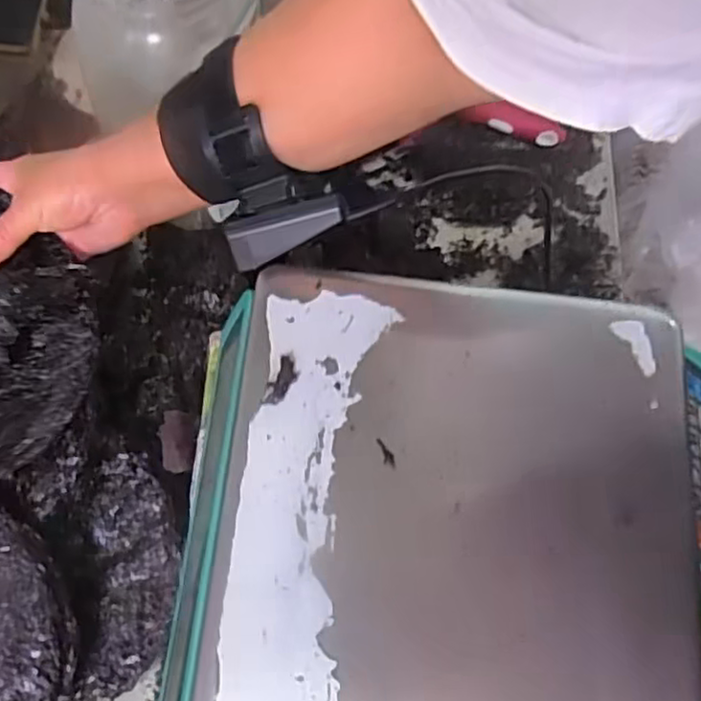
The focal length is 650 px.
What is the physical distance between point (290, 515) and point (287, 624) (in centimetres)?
5.2

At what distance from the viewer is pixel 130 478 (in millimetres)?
440

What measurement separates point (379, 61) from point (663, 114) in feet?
0.40

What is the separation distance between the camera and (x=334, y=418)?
1.109 ft

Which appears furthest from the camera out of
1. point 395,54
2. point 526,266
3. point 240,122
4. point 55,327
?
point 526,266

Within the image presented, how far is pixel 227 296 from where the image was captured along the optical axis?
0.56 meters

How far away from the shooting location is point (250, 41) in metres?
0.35

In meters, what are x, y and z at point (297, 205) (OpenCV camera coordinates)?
(-0.032, -0.078, 0.379)

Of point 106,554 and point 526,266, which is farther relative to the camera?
point 526,266

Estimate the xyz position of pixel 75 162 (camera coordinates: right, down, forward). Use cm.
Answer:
(-16.9, -11.2, 39.8)

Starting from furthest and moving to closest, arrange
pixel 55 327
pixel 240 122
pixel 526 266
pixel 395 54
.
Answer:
1. pixel 526 266
2. pixel 55 327
3. pixel 240 122
4. pixel 395 54

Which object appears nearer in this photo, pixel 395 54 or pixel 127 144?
pixel 395 54

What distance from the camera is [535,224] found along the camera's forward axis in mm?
654

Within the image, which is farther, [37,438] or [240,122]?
[37,438]

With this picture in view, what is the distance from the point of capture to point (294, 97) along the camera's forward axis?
13.60 inches

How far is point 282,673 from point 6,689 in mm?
203

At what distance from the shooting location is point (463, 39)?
299 mm

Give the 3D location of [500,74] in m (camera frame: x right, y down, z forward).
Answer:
(0.058, -0.111, 0.302)

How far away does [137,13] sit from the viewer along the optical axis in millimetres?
435

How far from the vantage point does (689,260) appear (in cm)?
123.2

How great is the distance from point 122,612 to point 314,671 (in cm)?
19.9

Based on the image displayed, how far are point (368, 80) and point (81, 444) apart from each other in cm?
28.4

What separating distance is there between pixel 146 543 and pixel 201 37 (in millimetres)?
356
